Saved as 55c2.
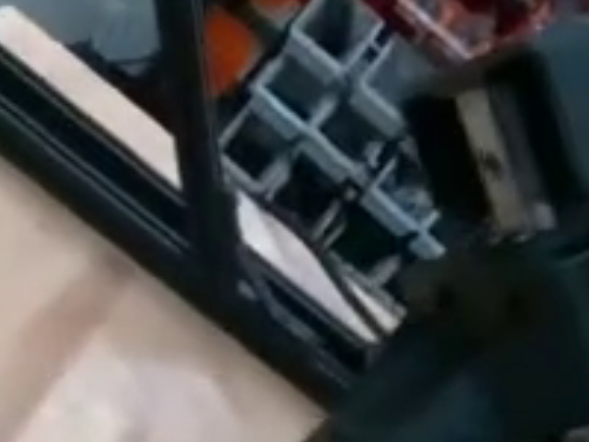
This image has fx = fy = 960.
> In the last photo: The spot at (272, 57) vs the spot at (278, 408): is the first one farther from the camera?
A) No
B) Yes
B)
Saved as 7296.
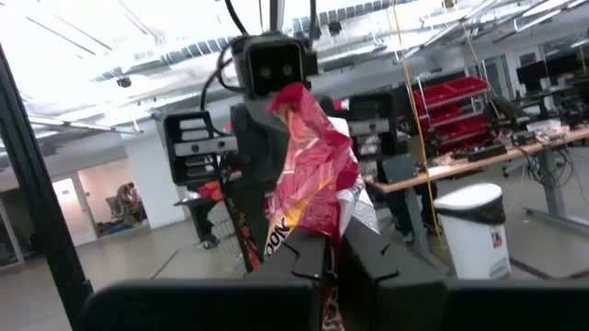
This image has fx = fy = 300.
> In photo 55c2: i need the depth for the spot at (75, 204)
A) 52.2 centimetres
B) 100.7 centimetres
A)
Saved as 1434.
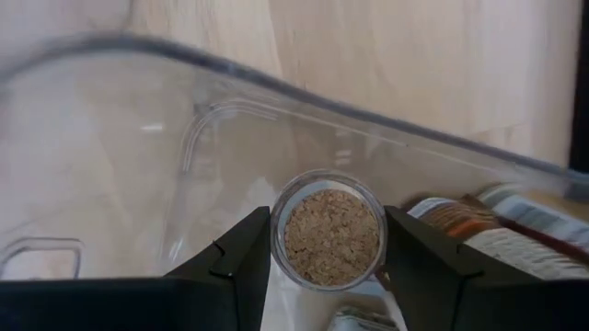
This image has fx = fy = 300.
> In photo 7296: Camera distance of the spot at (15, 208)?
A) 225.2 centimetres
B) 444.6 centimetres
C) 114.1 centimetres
B)
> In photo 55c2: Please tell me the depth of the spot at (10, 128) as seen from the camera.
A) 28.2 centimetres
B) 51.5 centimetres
B)
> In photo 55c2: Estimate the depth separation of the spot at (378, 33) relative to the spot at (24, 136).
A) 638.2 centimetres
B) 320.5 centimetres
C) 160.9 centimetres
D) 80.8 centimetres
C)
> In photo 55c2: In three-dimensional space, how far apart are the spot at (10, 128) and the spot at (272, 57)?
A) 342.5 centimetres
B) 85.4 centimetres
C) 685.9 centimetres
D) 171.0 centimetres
D)
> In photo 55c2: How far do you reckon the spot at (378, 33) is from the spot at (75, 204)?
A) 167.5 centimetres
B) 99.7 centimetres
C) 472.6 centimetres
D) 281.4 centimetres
A)
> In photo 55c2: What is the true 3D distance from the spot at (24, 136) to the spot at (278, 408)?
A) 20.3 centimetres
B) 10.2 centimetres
A)
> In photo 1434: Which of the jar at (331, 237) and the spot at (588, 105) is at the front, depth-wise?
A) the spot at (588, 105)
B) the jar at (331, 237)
B)
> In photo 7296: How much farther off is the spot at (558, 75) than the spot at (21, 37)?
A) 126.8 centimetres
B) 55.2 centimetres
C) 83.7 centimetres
A)
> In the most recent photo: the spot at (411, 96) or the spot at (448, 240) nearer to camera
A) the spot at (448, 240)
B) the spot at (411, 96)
A)
